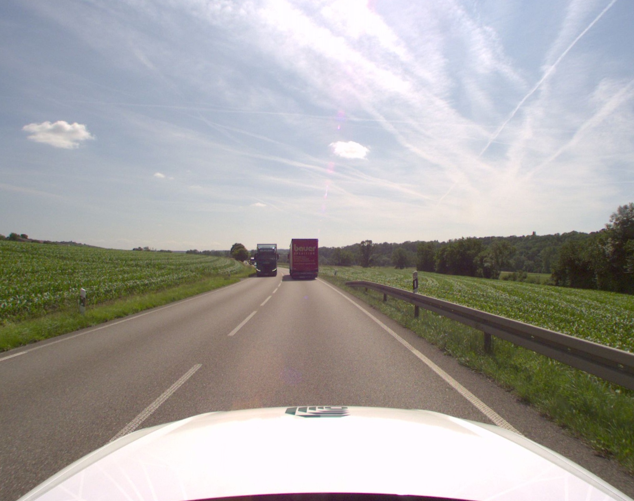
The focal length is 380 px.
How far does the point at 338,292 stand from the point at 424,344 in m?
13.1

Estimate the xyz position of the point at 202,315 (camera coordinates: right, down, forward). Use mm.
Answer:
(-3571, 1980, 11743)

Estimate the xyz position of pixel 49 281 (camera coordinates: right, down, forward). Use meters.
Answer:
(-15.84, 1.80, 22.24)

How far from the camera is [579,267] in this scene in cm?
7056

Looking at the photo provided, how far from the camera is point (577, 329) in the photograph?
15628 mm

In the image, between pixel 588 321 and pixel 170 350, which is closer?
pixel 170 350

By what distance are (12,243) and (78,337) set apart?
209 ft

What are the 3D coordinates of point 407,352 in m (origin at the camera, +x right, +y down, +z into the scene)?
(1.50, 1.68, 6.31)

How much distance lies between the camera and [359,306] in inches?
522

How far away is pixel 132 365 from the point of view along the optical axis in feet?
19.0

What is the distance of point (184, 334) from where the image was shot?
8346mm

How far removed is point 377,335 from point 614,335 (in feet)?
42.9

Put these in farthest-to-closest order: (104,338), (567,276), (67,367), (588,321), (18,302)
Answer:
(567,276) → (588,321) → (18,302) → (104,338) → (67,367)

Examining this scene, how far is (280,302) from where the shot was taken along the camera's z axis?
50.0 feet

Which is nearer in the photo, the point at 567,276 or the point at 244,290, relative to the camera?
the point at 244,290

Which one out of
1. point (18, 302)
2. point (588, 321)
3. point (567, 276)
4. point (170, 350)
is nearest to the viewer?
point (170, 350)

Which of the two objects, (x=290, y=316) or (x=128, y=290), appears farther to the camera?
(x=128, y=290)

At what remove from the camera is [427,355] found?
6214 mm

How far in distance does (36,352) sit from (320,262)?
29852 mm

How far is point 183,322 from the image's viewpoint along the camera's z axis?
1014 centimetres

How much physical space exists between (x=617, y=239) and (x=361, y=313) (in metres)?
59.1

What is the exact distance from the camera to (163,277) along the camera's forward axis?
29.6 metres

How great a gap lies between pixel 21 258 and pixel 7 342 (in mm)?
37632
